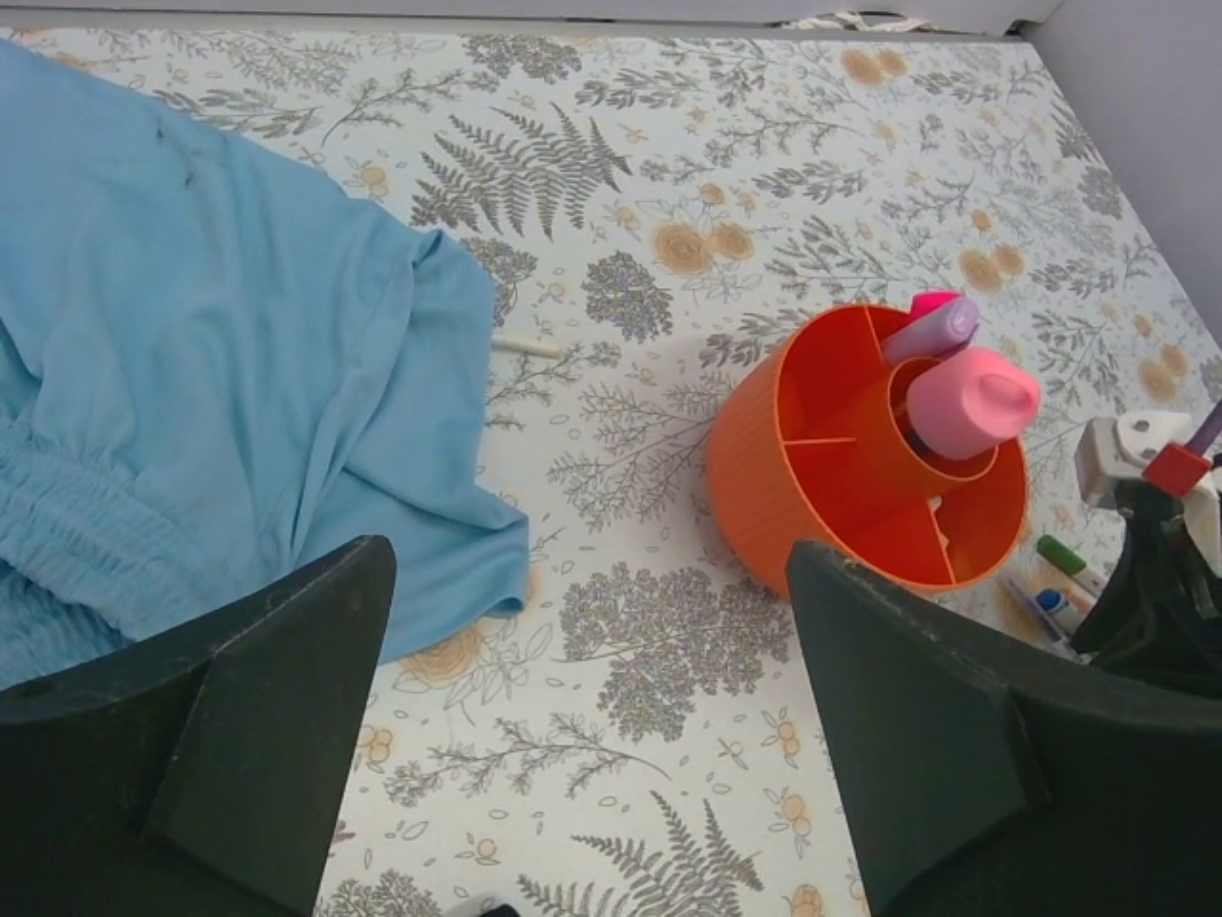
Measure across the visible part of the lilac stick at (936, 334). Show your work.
Actual span ≈ 4.9 cm
Endpoints: (885, 360), (977, 314)
Span in pixels = √((977 - 885)² + (360 - 314)²) = 103 px
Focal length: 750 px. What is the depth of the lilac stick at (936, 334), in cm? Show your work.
Depth = focal length · actual span / span in pixels = 750 · 4.9 / 103 = 35.7 cm
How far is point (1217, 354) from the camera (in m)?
0.652
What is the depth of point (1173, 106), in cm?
67.9
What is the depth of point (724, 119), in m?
0.542
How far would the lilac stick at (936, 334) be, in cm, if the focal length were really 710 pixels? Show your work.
Depth = focal length · actual span / span in pixels = 710 · 4.9 / 103 = 33.8 cm
